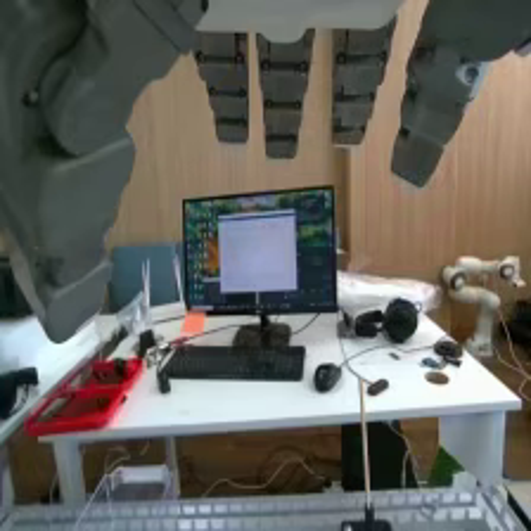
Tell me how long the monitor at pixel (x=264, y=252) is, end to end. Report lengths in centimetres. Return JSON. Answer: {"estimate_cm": 53.9}
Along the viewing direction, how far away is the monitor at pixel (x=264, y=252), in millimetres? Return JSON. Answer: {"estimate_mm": 1149}
